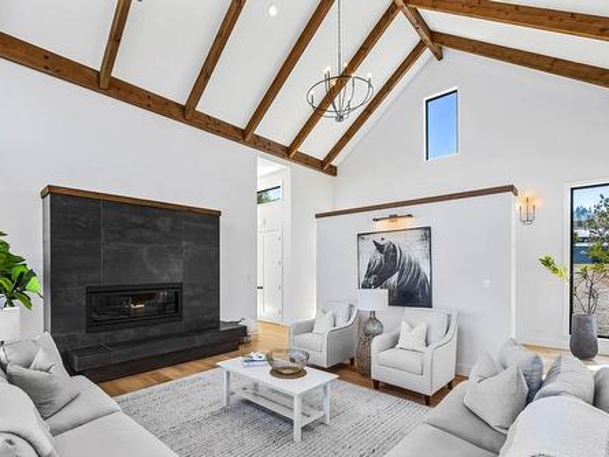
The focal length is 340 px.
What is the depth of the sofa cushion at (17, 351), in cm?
238.4
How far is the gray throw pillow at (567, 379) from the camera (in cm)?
181.1
